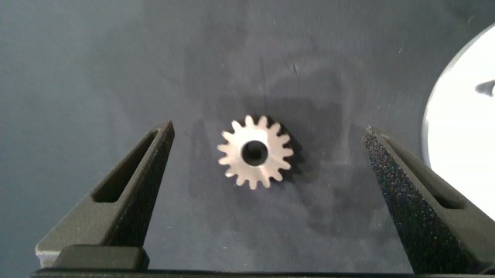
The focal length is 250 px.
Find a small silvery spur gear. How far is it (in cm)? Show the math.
Position in the image: (255, 150)
Opposite edges: (249, 115), (259, 180)
Span in pixels = √((259 - 249)² + (180 - 115)²) = 66 px
Physical span ≈ 3.7 cm
Depth = focal length × physical span / span in pixels = 250 × 3.7 / 66 = 14.0 cm
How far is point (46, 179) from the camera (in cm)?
18.6
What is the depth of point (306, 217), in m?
0.168
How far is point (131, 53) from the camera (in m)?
0.164
